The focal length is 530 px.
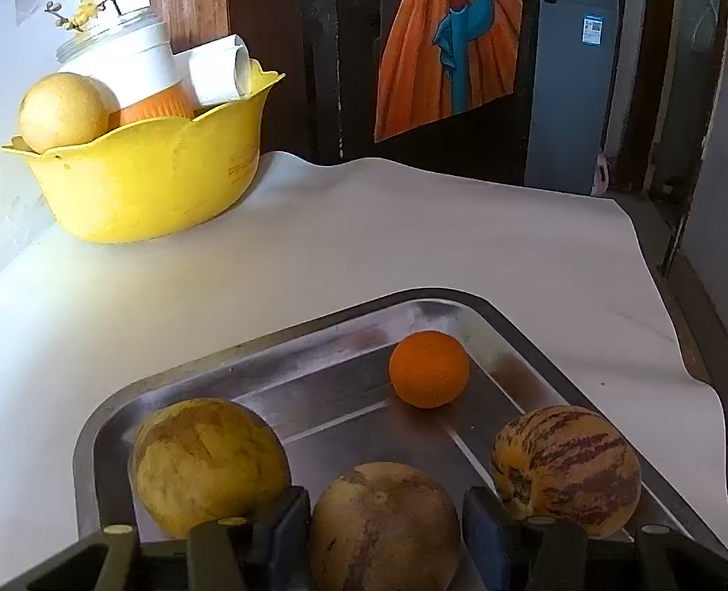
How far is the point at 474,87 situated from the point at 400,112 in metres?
0.272

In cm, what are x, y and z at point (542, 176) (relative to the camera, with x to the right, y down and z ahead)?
(61.5, -43.2, 172.5)

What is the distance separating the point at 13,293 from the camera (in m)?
0.317

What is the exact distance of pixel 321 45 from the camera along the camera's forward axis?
63.0 cm

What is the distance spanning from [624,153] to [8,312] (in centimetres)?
233.0

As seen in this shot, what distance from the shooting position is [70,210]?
320 mm

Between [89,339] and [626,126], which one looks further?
[626,126]

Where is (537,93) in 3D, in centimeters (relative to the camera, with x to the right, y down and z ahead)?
(53.9, -66.3, 151.9)

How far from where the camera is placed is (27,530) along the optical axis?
0.167 metres

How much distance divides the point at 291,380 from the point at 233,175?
18.3 centimetres

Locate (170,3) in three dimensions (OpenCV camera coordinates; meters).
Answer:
(-0.174, -0.270, 0.395)

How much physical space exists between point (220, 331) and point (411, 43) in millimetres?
673

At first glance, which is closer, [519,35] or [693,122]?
[519,35]

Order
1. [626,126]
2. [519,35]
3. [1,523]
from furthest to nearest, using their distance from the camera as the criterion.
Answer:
[626,126] > [519,35] > [1,523]

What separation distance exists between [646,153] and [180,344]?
2270mm

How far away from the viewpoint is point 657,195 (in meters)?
2.022

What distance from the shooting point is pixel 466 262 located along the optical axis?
32.5 centimetres

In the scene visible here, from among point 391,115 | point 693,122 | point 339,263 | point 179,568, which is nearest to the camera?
point 179,568

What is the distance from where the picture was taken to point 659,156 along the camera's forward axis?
1926mm

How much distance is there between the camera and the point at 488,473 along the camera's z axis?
0.188 meters

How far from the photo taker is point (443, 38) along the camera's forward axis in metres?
0.836

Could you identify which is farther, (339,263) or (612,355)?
(339,263)

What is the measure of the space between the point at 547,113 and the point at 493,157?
21.05 inches
